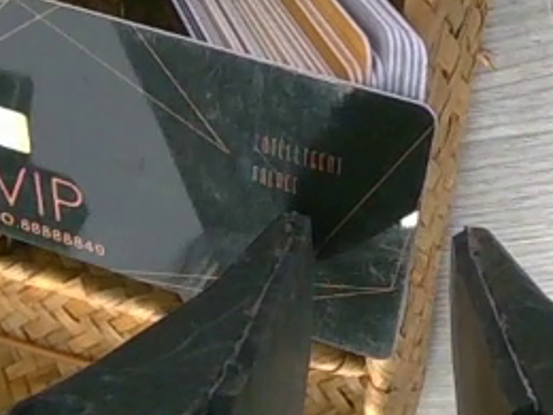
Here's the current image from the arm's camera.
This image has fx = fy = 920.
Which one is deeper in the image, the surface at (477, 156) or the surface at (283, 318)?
The surface at (477, 156)

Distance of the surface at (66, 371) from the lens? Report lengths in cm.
30.9cm

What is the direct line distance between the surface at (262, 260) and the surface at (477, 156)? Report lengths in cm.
11.0cm

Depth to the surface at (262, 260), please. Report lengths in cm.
12.0cm

